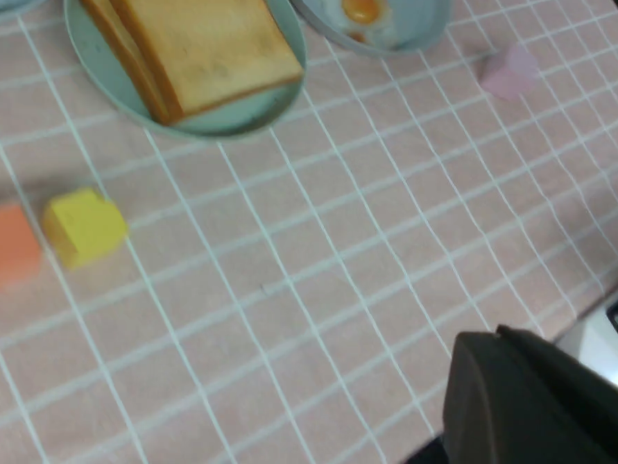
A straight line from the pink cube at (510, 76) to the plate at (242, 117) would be 0.281 m long.
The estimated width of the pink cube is 0.048 m.
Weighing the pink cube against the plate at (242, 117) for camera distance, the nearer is the plate.
